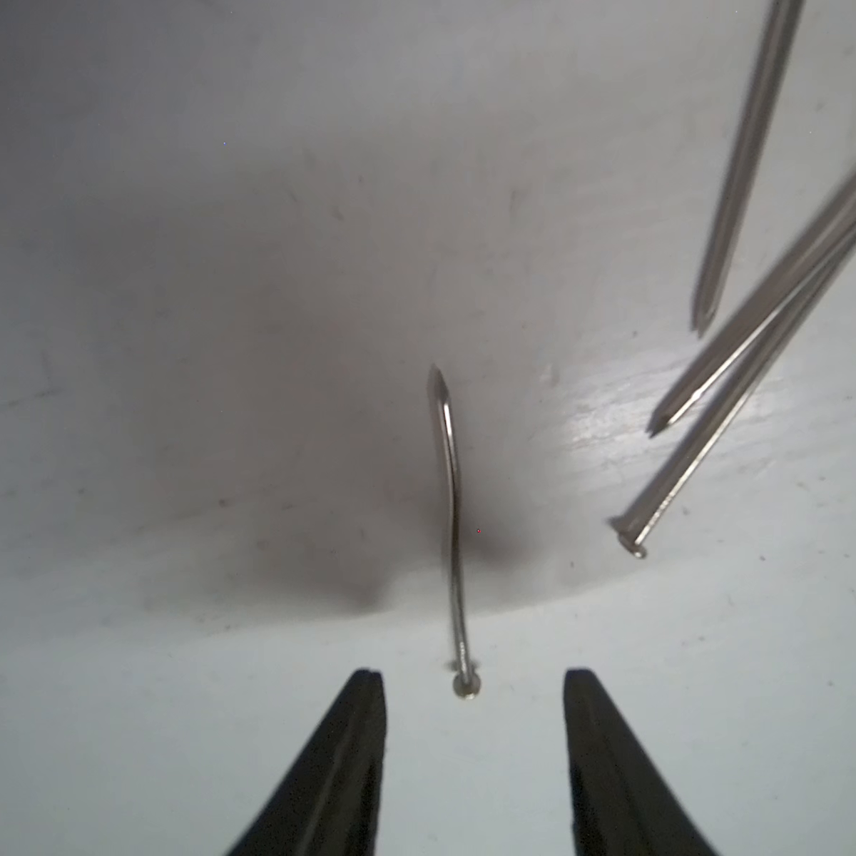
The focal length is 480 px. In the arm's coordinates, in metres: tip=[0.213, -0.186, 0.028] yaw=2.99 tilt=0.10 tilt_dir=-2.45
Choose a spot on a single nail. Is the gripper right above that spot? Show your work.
Single nail: pixel (453, 519)
Where the gripper would land: (474, 615)
Gap right in the image ≈ -0.005 m
Gap up in the image ≈ 0.026 m
Image right, in the arm's axes = (cos(yaw), sin(yaw)) = (cos(2.99), sin(2.99)) = (-0.989, 0.151)
Image up, in the arm's axes = (-sin(yaw), cos(yaw)) = (-0.151, -0.989)
Move = gap right * image right + gap up * image up = -0.005 * (-0.989, 0.151) + 0.026 * (-0.151, -0.989) = (0.001, -0.026) m
New position = tip + move = (0.213, -0.186) + (0.001, -0.026) = (0.214, -0.212) m
Distance to move = sqrt(0.001^2 + (-0.026)^2) = 0.026 m
Lined up (within 0.02 m)? 0.026 >= 0.02, so no
